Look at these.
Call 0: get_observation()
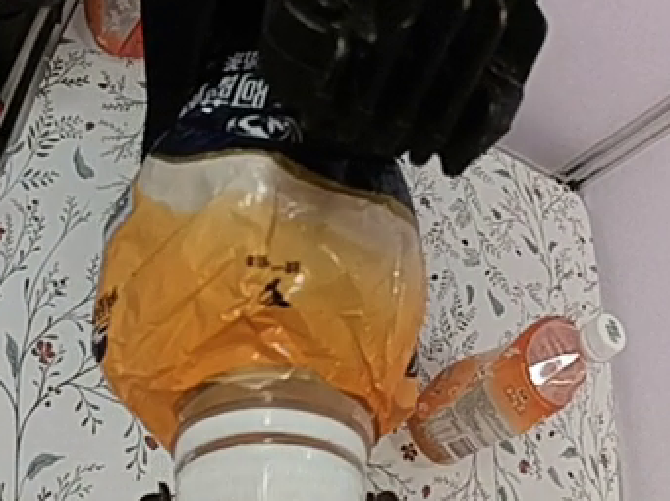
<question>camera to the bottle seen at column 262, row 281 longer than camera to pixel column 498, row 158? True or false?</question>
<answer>False.</answer>
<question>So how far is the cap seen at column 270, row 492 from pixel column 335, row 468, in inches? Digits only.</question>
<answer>0.4</answer>
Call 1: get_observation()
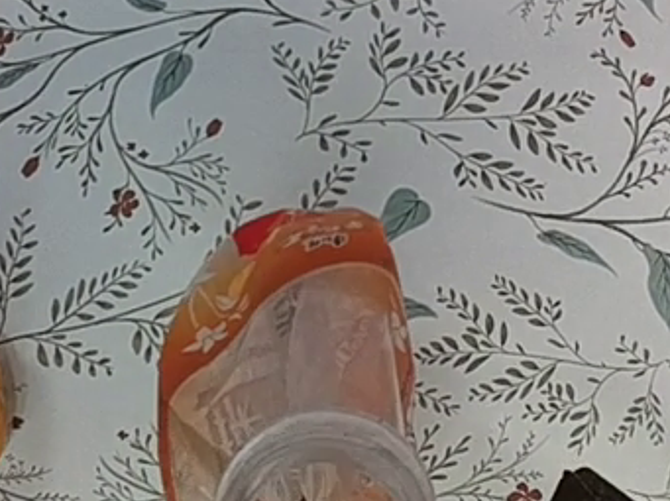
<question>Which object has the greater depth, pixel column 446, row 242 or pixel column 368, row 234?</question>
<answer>pixel column 446, row 242</answer>
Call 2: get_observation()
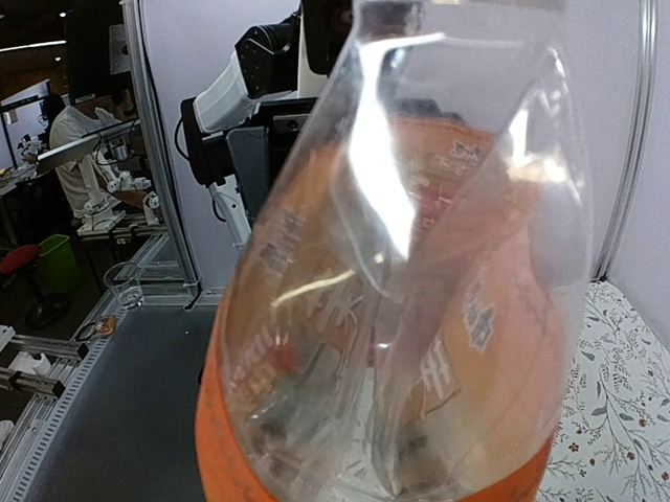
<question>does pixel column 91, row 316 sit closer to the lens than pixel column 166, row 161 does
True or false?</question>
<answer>False.</answer>
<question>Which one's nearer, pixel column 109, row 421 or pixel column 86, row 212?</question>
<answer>pixel column 109, row 421</answer>
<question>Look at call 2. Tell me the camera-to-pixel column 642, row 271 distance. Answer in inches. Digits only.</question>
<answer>23.9</answer>
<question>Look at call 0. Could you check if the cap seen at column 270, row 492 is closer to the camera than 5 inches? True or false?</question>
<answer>True.</answer>
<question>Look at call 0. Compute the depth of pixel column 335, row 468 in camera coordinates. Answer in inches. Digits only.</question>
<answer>3.6</answer>
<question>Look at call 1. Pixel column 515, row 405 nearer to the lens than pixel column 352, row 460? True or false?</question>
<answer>False.</answer>
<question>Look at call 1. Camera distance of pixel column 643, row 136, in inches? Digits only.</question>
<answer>11.8</answer>
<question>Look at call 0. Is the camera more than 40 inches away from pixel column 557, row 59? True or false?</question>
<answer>False.</answer>
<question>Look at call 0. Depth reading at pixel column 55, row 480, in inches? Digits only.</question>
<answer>15.3</answer>
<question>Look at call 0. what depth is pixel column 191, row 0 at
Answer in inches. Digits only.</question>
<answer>5.2</answer>
